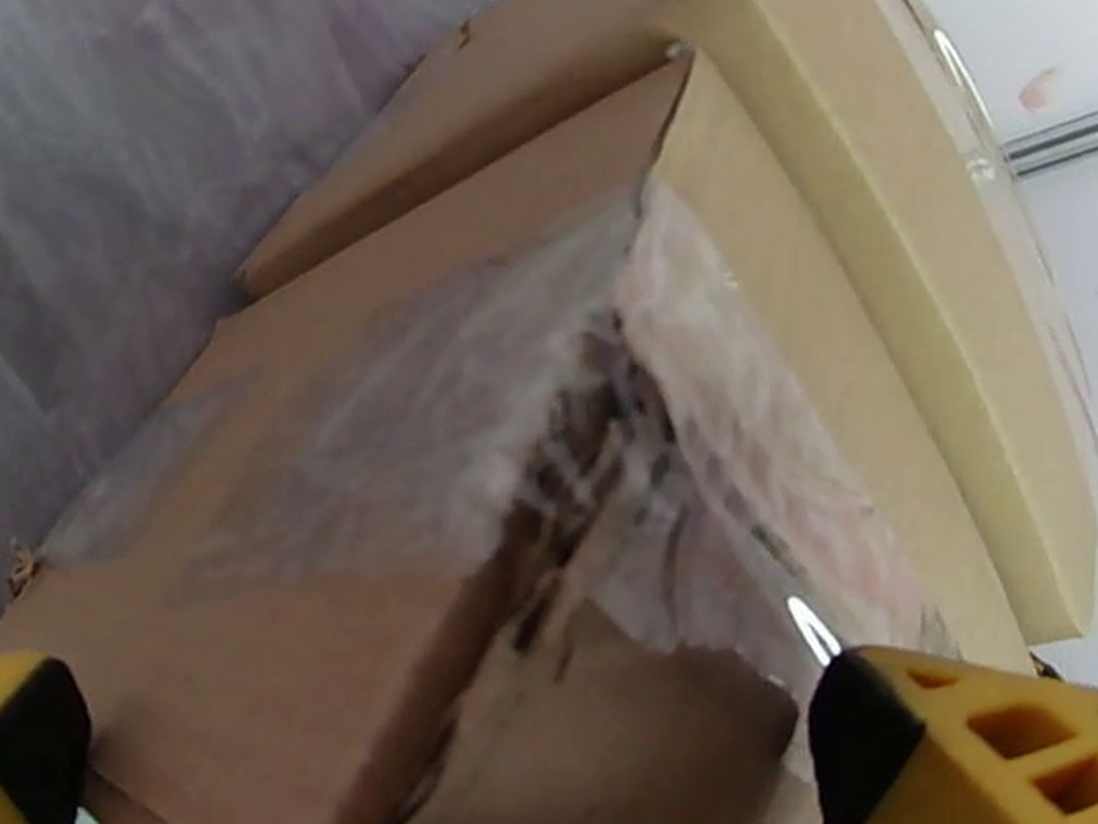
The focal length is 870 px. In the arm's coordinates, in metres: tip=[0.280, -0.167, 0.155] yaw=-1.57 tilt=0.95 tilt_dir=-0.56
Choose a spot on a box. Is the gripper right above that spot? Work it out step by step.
Box: at (830, 74)
Where the gripper would land: (118, 592)
Offset right in the image: about 0.060 m
Offset up in the image: about 0.094 m
Image right, in the arm's axes = (cos(yaw), sin(yaw)) = (cos(-1.57), sin(-1.57)) = (0.001, -1.000)
Image up, in the arm's axes = (-sin(yaw), cos(yaw)) = (1.000, 0.001)
Move = offset right * image right + offset up * image up = 0.060 * (0.001, -1.000) + 0.094 * (1.000, 0.001) = (0.094, -0.060) m
New position = tip + move = (0.280, -0.167) + (0.094, -0.060) = (0.374, -0.227) m
Distance to move = sqrt(0.094^2 + (-0.060)^2) = 0.112 m
Lined up (within 0.02 m)? 0.112 >= 0.02, so no
